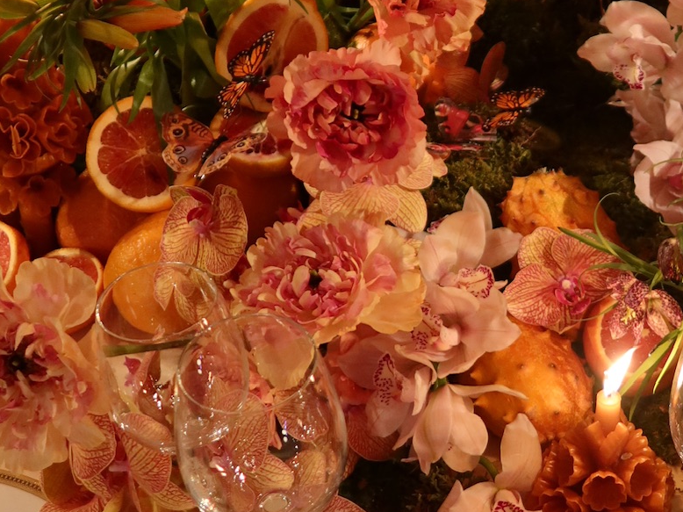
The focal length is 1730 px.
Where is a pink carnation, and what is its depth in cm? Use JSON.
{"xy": [349, 122], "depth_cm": 84.6}
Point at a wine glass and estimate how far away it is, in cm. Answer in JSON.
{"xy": [269, 474], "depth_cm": 82.7}
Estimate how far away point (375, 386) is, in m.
0.89
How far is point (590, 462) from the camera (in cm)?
89.7
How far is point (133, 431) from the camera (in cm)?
85.6
